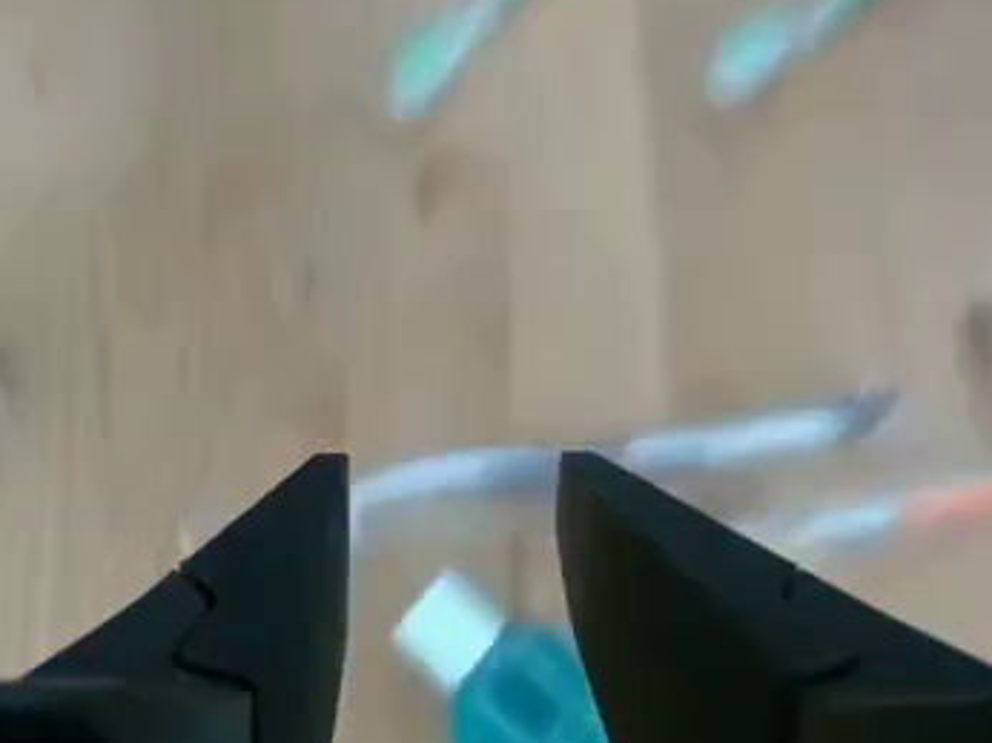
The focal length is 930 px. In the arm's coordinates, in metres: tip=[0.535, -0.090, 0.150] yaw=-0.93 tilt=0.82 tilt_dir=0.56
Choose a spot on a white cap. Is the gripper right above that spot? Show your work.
White cap: at (448, 629)
Spot straight below the gripper: (360, 652)
Error right in the image ≈ 0.020 m
Error up in the image ≈ 0.003 m
Image right, in the arm's axes = (cos(yaw), sin(yaw)) = (cos(-0.93), sin(-0.93)) = (0.598, -0.802)
Image up, in the arm's axes = (-sin(yaw), cos(yaw)) = (0.802, 0.598)
Move = error right × image right + error up × image up = 0.020 × (0.598, -0.802) + 0.003 × (0.802, 0.598) = (0.014, -0.014) m
Target = tip + move = (0.535, -0.090) + (0.014, -0.014) = (0.549, -0.104) m
Length of the move = √(0.014² + (-0.014)²) = 0.01980 m
Lined up (within 0.02 m)? 0.01980 < 0.02, so yes
